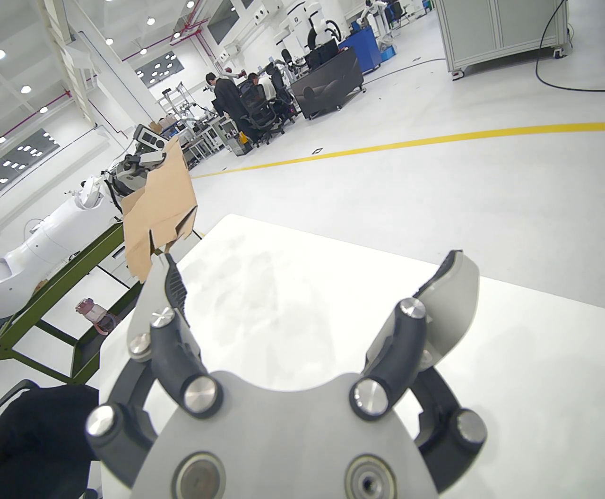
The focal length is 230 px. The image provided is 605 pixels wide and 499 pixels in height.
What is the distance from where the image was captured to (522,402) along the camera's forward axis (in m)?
0.172

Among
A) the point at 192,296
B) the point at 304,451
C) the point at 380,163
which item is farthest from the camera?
the point at 380,163

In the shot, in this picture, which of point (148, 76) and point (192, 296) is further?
point (148, 76)

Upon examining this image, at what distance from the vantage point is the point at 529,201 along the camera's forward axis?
3.093 feet

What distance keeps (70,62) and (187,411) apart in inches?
246.04

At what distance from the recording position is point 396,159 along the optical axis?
1.753m

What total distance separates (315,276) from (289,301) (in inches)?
2.52

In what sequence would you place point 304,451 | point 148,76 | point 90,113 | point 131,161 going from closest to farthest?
point 304,451, point 131,161, point 90,113, point 148,76

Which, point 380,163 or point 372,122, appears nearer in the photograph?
point 380,163

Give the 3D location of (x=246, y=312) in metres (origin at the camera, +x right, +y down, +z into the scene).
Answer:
(-0.108, 0.151, 0.437)

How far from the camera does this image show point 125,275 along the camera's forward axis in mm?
1413

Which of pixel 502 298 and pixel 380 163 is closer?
pixel 502 298

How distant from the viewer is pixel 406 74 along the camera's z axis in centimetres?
318.3

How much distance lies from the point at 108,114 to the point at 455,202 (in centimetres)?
707.9

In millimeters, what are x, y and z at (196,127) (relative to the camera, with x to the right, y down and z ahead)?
(-2335, -2394, 4939)

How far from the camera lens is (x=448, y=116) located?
1.830 metres

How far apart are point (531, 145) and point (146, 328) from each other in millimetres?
1795

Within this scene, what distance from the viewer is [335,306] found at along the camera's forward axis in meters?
0.344

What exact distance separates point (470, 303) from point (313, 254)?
14.99 inches

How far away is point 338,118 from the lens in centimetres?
320.6

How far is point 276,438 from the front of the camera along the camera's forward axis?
0.050 meters

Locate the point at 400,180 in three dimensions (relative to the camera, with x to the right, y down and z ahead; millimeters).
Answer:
(684, -377, 1547)

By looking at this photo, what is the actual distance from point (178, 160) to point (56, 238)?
31.5cm
